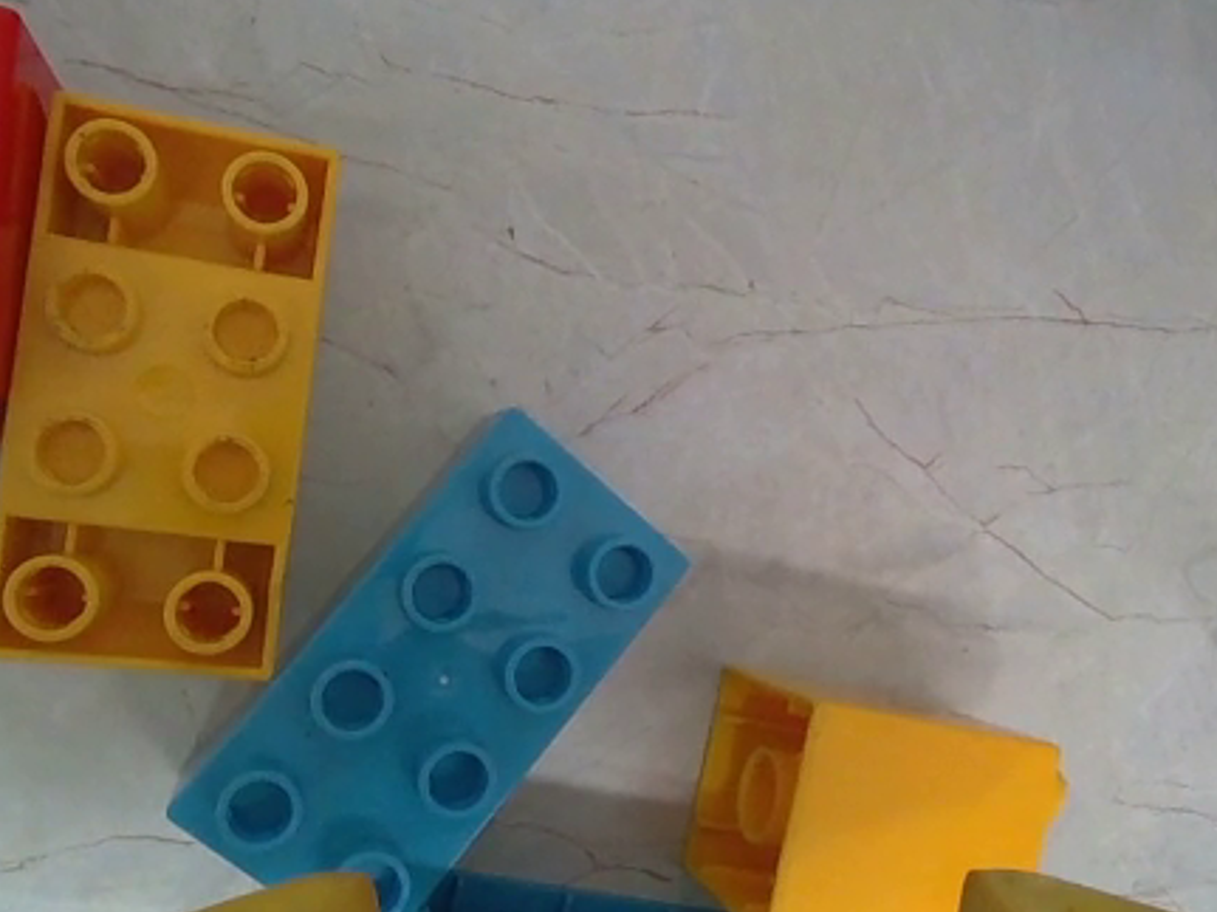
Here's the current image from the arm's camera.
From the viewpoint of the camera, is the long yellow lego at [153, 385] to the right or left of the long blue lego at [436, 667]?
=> Left
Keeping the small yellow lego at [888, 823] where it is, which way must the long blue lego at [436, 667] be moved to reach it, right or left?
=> Right
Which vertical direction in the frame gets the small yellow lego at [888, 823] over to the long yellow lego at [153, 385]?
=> Up
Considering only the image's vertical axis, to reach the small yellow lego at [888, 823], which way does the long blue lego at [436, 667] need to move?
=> Down
